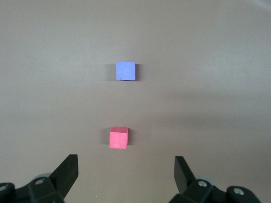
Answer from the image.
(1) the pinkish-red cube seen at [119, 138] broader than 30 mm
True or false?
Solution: True
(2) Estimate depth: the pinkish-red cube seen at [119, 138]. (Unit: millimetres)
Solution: Around 568 mm
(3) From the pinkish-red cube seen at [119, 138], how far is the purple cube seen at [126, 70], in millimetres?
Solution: Around 230 mm
